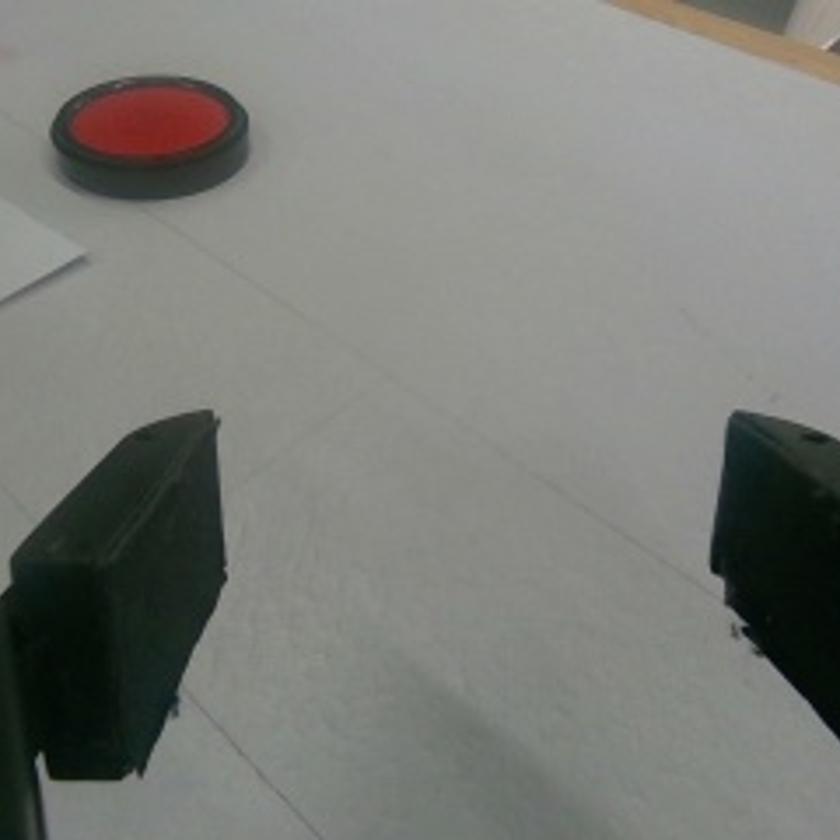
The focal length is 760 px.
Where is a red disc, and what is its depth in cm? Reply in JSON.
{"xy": [141, 120], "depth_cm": 27.3}
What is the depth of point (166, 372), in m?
0.20
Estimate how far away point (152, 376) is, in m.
0.20
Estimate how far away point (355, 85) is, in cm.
32.6
